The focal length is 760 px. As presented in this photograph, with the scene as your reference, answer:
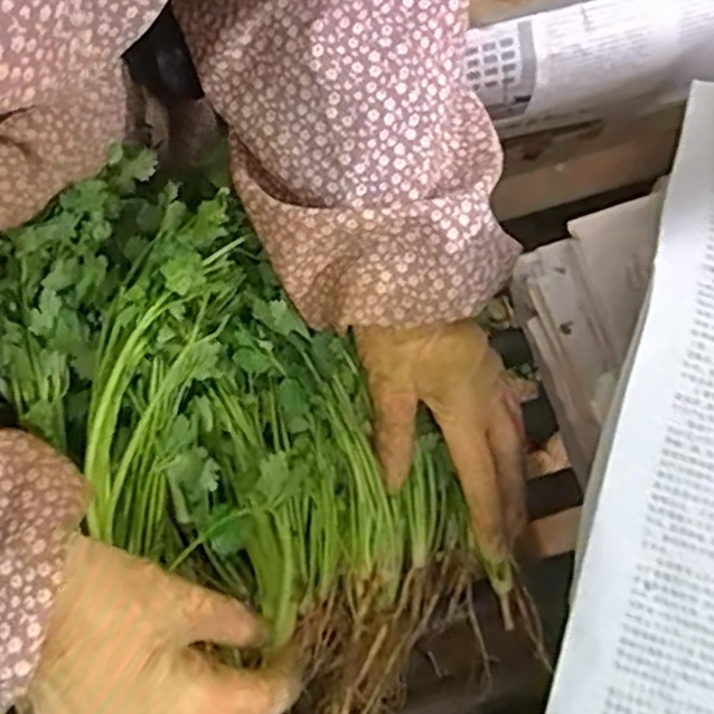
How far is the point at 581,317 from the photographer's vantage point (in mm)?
452

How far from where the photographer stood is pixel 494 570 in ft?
1.369

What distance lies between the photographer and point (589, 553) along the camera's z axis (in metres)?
0.294

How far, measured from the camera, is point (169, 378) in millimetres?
384

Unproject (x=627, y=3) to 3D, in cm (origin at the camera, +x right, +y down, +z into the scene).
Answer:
(18.8, -24.9, 52.5)

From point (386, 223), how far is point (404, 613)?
0.731 feet

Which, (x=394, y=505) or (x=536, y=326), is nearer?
(x=394, y=505)

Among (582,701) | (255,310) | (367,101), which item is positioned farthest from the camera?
(255,310)

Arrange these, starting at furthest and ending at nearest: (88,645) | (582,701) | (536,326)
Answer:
(536,326) > (88,645) > (582,701)

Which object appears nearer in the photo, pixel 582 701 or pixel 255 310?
pixel 582 701

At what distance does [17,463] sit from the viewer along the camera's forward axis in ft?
1.060

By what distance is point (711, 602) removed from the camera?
11.43 inches

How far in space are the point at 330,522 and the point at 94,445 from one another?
0.440 ft

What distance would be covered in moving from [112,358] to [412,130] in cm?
18.3

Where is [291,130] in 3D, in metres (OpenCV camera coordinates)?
(-0.033, -0.112, 0.363)

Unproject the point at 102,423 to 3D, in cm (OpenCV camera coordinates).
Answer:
(-12.2, 3.0, 36.0)

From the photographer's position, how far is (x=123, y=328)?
36.5 cm

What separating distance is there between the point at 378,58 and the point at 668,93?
14.58 inches

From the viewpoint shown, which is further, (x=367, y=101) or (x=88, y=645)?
(x=367, y=101)

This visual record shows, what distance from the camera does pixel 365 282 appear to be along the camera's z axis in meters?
0.374

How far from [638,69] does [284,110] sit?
0.313 m

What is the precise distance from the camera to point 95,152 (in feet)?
1.329

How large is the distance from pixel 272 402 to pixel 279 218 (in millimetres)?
107
